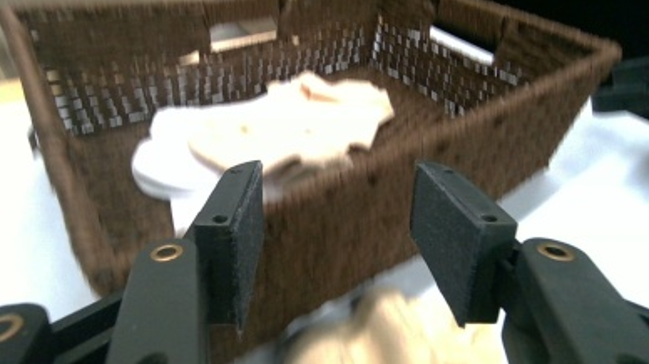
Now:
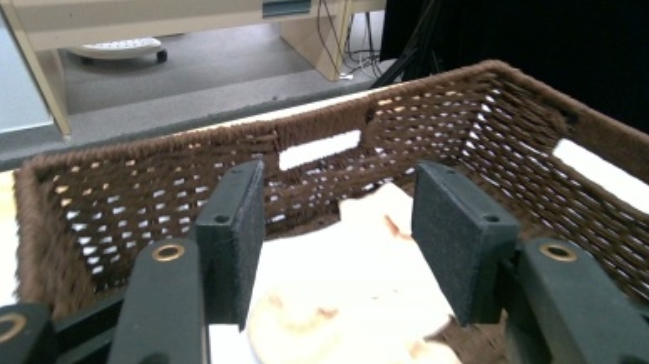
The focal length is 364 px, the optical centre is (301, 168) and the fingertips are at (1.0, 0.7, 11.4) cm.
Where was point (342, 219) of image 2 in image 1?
[268, 94]
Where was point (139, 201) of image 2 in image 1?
[98, 60]
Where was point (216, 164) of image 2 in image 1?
[159, 36]
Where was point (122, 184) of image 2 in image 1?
[84, 42]
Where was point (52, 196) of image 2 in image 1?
[29, 37]
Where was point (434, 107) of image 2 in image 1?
[337, 5]
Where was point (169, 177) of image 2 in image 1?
[122, 43]
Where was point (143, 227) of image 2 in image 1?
[101, 84]
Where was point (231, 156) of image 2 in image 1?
[170, 28]
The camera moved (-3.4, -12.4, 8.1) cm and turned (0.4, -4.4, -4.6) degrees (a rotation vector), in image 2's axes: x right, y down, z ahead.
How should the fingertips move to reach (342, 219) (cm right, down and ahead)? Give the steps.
Match in image 1: (268, 94)
Lens distortion: small
With the camera's turn undone = (268, 94) rotated by (-0.4, 4.4, 4.6) degrees = (302, 96)
Shift in y = 96 - 219 = -123 px
Pixels from centre = 96 - 168 = -72 px
Depth = (focal length * move down - pixels from centre * move ahead) / shift = (364 * (-12.4) - (-72) * 8.1) / (-123) = (-4513.6 - (-583.2)) / (-123) = -3930.4 / (-123) = 32.0 cm
Right of the camera = (x - centre x) * depth / focal length = (342 - 301) * 32.0 / 364 = 3.6 cm
Down from the camera = (y - centre y) * depth / focal length = (219 - 168) * 32.0 / 364 = 4.5 cm
From the fingertips = (right, down, depth) - fingertips = (3.6, 4.5, 32.0) - (1.0, 0.7, 11.4) = (2.6, 3.8, 20.6) cm
Would closing now pinch that exact spot? no
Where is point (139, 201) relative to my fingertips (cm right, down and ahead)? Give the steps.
Match in image 1: (98, 60)
Lens distortion: small
With the camera's turn undone = (98, 60) rotated by (-0.4, 4.4, 4.6) degrees = (142, 53)
Shift in y = 53 - 201 = -148 px
Pixels from centre = 53 - 168 = -115 px
Depth = (focal length * move down - pixels from centre * move ahead) / shift = (364 * (-12.4) - (-115) * 8.1) / (-148) = (-4513.6 - (-931.5)) / (-148) = -3582.1 / (-148) = 24.2 cm
Right of the camera = (x - centre x) * depth / focal length = (139 - 301) * 24.2 / 364 = -10.8 cm
Down from the camera = (y - centre y) * depth / focal length = (201 - 168) * 24.2 / 364 = 2.2 cm
From the fingertips = (right, down, depth) - fingertips = (-10.8, 2.2, 24.2) - (1.0, 0.7, 11.4) = (-11.8, 1.5, 12.8) cm
Would closing now pinch that exact spot? no
